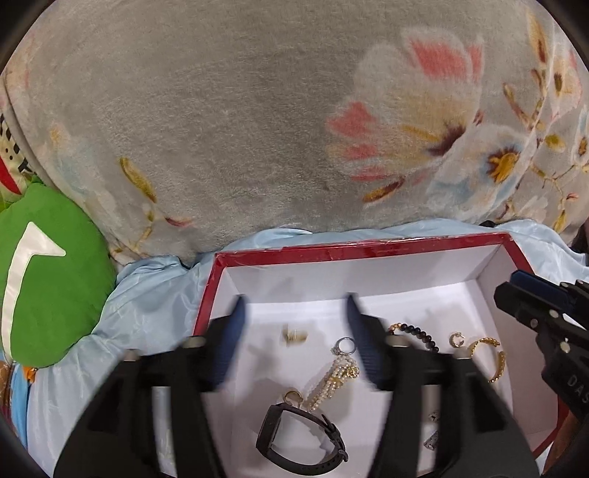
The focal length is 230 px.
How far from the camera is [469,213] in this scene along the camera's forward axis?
0.922 feet

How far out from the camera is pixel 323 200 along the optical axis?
266 mm

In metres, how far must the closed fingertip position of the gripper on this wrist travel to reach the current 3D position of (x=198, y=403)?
0.087

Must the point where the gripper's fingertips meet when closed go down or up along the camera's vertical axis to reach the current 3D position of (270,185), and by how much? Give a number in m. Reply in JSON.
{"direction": "up", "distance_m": 0.094}

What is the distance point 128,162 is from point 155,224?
0.334 feet

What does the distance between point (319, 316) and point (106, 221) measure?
0.341m

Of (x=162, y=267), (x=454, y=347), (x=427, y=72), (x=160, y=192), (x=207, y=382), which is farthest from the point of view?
(x=162, y=267)

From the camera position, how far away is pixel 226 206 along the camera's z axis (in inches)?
10.25

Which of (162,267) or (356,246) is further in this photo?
(162,267)

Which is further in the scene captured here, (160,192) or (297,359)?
(160,192)

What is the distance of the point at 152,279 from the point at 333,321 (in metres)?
0.270

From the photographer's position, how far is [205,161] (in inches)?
8.25

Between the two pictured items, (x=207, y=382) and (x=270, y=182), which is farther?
(x=270, y=182)

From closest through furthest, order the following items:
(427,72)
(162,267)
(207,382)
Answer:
(207,382) → (427,72) → (162,267)

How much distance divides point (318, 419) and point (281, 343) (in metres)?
0.093

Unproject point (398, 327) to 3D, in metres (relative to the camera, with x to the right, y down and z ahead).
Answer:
(0.111, 0.095, 0.213)

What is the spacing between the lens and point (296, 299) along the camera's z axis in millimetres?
249

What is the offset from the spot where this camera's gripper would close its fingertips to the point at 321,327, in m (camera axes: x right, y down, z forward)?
(0.029, 0.060, 0.098)

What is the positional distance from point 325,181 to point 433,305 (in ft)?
0.637

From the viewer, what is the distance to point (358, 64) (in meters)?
0.140

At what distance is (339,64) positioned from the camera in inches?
5.56

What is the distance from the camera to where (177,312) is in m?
0.235

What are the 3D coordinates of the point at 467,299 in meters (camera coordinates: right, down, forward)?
(0.221, 0.078, 0.220)

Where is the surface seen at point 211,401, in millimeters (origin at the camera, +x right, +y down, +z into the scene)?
(-67, 131, 139)

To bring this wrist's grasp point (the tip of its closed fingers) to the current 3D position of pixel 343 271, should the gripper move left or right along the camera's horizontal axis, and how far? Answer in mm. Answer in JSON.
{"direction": "right", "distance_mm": 47}

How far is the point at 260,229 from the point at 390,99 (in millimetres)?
220

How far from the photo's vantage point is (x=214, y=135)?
7.41 inches
